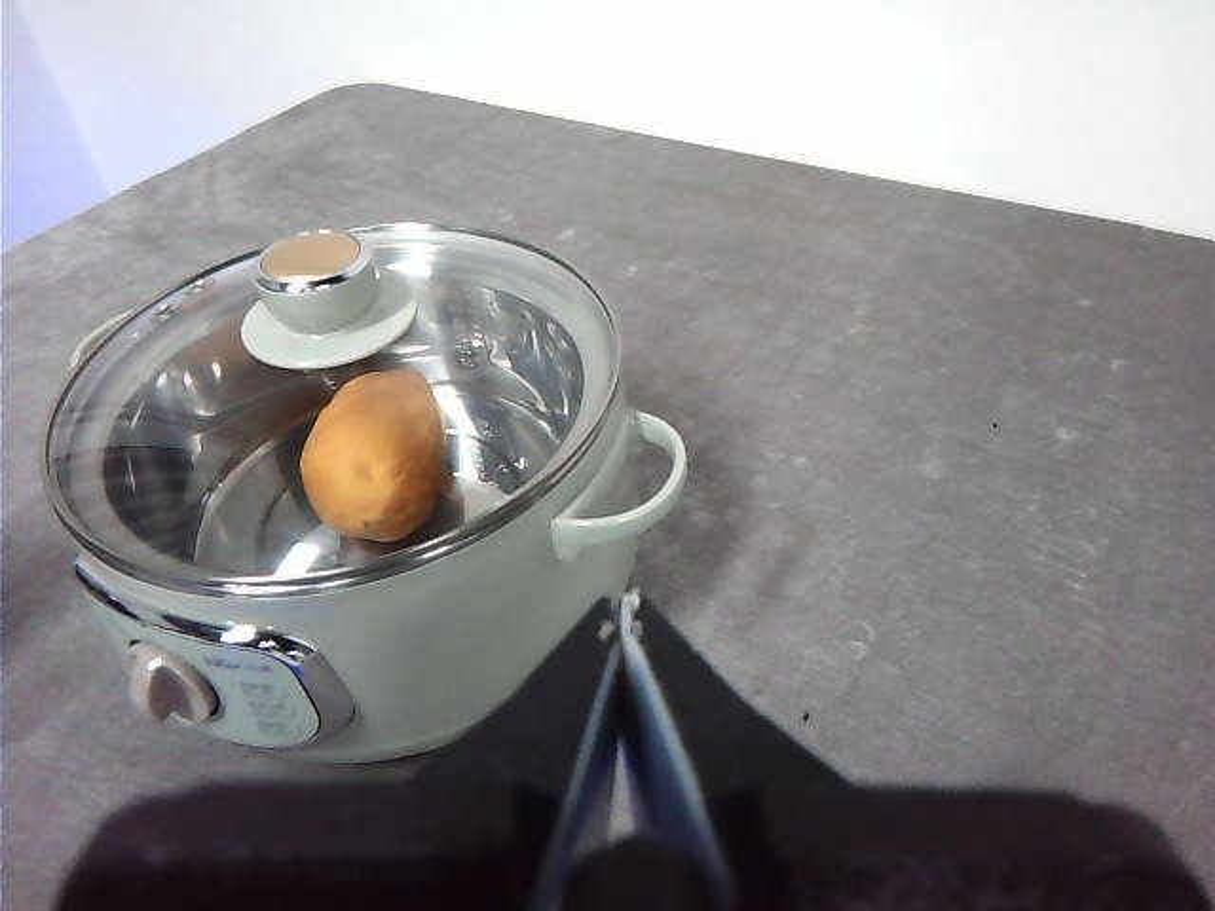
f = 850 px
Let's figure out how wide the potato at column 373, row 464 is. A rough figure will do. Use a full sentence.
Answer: The estimated width of the potato at column 373, row 464 is 65 mm.
